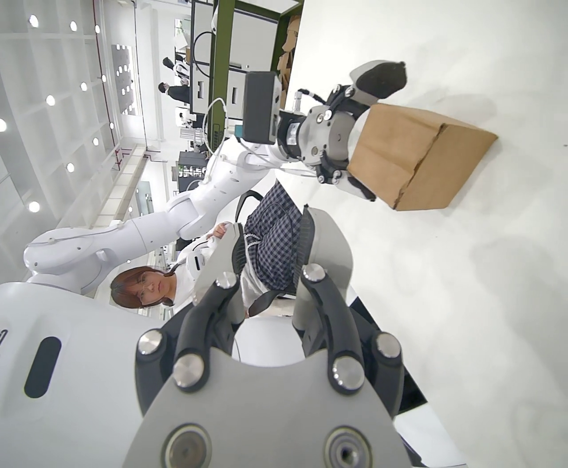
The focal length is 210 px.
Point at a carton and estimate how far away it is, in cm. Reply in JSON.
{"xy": [415, 158], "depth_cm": 16.3}
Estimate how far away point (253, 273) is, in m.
0.860
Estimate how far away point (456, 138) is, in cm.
15.9
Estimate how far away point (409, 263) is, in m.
0.268
